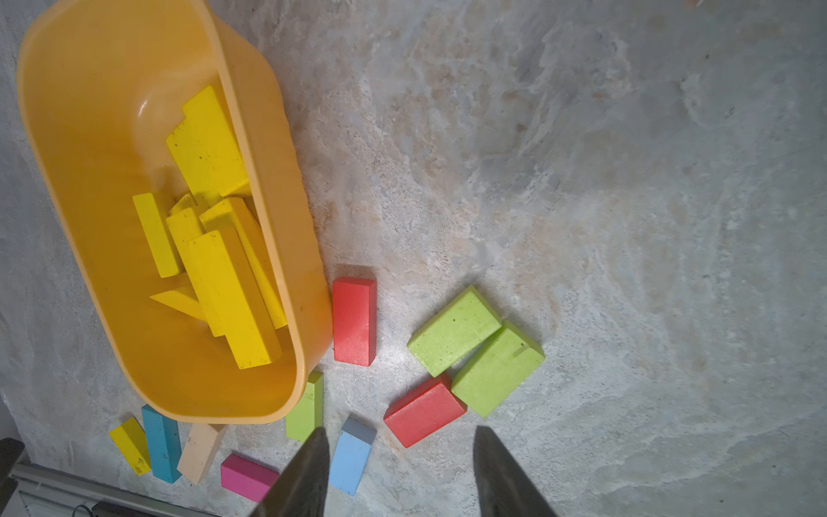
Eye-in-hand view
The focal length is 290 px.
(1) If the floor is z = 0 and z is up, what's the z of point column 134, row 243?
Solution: 1.3 inches
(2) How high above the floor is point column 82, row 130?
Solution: 1.6 inches
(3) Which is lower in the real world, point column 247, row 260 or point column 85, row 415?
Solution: point column 85, row 415
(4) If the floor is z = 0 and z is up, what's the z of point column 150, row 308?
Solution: 1.4 inches
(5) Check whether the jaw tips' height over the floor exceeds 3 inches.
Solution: yes
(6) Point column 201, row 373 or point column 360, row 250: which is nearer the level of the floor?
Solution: point column 360, row 250
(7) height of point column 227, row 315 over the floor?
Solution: 1.9 inches
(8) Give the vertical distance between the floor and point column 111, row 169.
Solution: 1.2 inches
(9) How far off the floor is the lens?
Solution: 7.7 inches
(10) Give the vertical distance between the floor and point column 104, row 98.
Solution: 1.1 inches
